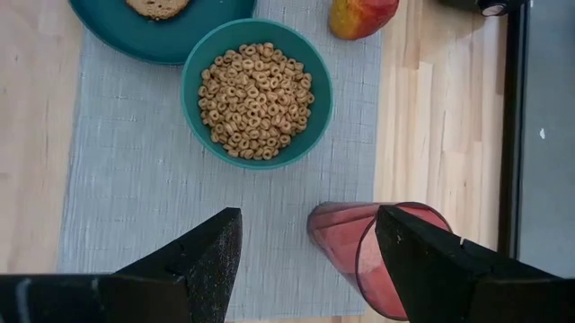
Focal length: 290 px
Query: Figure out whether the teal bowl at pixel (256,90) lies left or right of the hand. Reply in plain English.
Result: Relative to the end effector, the teal bowl at pixel (256,90) falls on the left.
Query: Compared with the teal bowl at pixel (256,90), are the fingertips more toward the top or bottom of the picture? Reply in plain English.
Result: The fingertips are closer to the bottom edge than the teal bowl at pixel (256,90).
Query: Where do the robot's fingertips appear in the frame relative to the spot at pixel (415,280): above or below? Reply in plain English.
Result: In the frame, the robot's fingertips are above the spot at pixel (415,280).
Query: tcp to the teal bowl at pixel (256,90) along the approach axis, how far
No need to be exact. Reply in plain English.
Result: For the fingertips to be even with the teal bowl at pixel (256,90), the arm must advance 8 inches.
